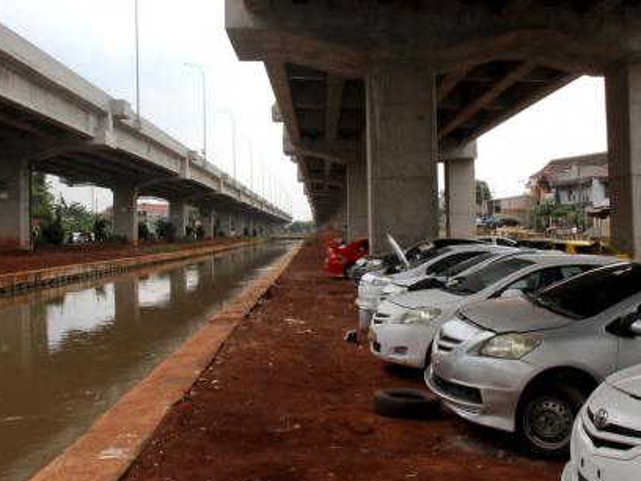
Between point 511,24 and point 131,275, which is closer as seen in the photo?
point 511,24

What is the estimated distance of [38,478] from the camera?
17.0ft

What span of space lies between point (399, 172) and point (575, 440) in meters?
16.7

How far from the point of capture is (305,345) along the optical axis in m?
11.4

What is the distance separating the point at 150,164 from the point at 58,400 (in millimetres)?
49449

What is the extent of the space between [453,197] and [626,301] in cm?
4381

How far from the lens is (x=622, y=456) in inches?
147

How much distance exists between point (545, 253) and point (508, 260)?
0.46 metres

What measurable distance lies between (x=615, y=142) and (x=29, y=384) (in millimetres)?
16433

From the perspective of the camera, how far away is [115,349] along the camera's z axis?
1286 centimetres

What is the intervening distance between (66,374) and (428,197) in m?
12.2

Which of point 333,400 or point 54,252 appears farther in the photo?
point 54,252

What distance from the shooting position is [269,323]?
14.0 meters

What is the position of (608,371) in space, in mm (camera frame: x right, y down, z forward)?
(2168, 987, 5583)

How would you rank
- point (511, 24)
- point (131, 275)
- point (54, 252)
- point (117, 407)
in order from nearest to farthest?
point (117, 407), point (511, 24), point (131, 275), point (54, 252)

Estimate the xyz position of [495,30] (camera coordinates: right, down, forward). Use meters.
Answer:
(4.52, -5.41, 19.44)

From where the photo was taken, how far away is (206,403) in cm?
755

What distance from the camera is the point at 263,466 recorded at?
5543 millimetres

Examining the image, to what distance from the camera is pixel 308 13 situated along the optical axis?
1937 centimetres

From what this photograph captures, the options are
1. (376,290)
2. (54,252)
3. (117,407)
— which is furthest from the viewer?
(54,252)

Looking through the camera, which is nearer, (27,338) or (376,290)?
(376,290)

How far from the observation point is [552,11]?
764 inches

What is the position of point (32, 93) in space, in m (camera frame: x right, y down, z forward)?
(-11.94, -6.11, 32.79)
